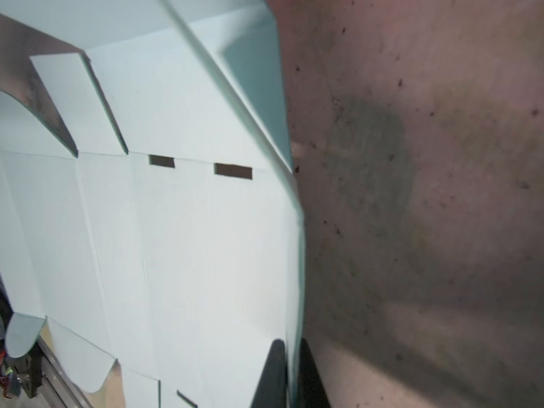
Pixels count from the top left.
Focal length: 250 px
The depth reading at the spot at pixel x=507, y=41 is 6.9 cm.
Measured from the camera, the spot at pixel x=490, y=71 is 7.1 cm away.
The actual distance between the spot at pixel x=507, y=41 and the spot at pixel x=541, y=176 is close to 3.8 cm.
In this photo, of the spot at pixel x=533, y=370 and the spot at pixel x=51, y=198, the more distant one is the spot at pixel x=51, y=198.
